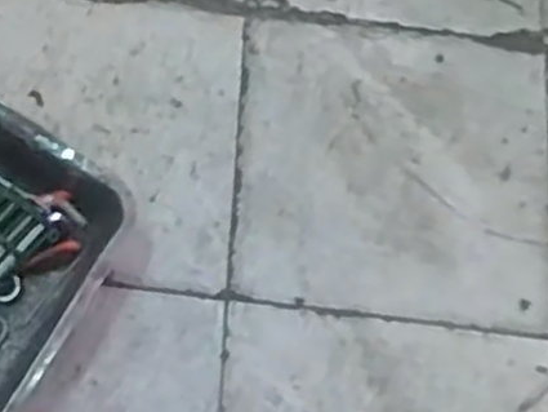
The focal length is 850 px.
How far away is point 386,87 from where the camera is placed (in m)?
0.91

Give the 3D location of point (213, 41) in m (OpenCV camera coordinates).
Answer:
(-0.064, -0.161, 0.873)

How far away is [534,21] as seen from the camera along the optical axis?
986 mm

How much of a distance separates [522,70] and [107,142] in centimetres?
42.5

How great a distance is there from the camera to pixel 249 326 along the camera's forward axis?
77.9 centimetres

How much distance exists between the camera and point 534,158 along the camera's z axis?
92.3 centimetres

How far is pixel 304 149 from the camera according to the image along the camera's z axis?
0.86 m

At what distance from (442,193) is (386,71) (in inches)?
5.30

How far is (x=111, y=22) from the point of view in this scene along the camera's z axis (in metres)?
0.85

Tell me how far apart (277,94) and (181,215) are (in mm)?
161

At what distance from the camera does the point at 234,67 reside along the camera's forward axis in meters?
0.87

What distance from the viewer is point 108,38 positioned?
846 millimetres

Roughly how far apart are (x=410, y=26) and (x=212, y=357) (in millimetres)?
402

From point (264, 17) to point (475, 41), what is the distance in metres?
0.21

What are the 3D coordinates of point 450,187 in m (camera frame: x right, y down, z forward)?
(0.158, -0.014, 0.884)

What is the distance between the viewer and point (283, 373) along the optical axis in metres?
0.77

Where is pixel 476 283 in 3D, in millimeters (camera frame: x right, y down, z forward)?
(178, 74, 855)
